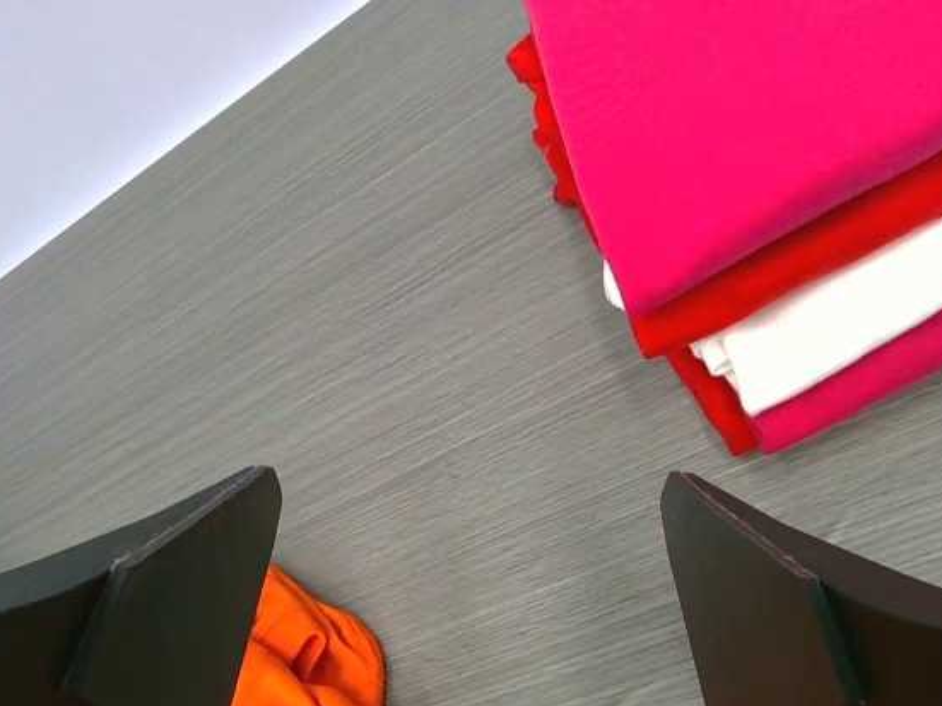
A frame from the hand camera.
Should the jaws be shifted right to match up with the white cloth at (830, 323)?
Options: Yes | No
Yes
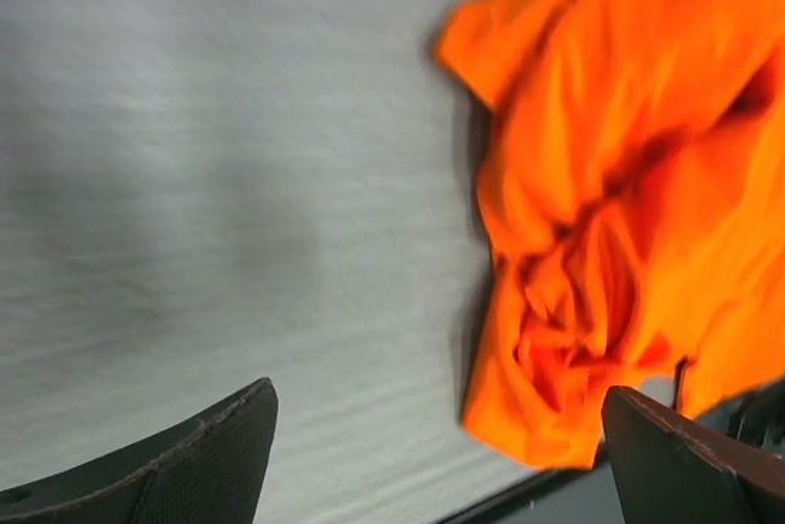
Should the jaws be shifted right to match up with the orange cloth at (652, 174)?
Options: No | Yes
Yes
